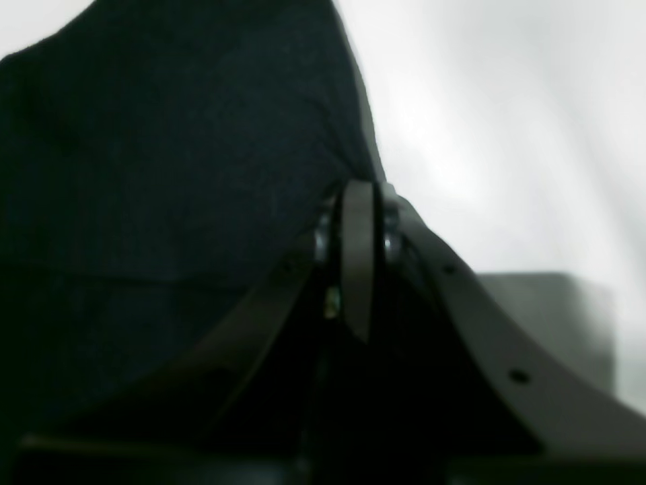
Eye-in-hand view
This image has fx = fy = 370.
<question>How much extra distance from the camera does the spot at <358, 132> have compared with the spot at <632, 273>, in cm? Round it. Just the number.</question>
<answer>3</answer>
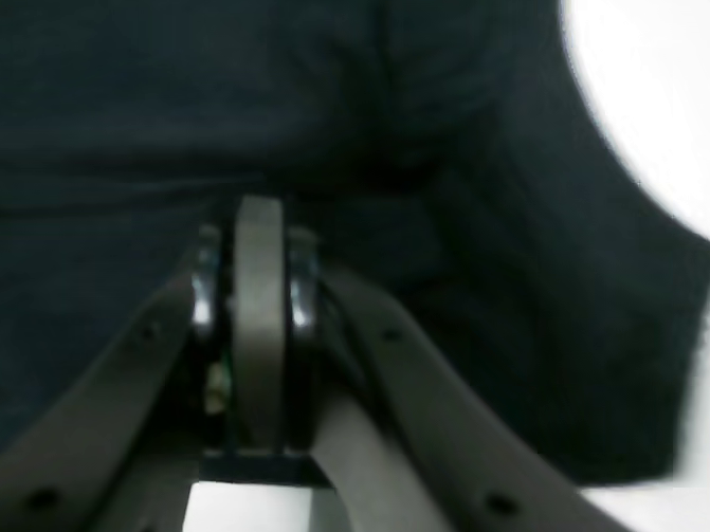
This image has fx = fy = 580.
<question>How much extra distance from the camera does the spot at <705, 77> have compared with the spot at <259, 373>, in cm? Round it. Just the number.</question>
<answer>9</answer>
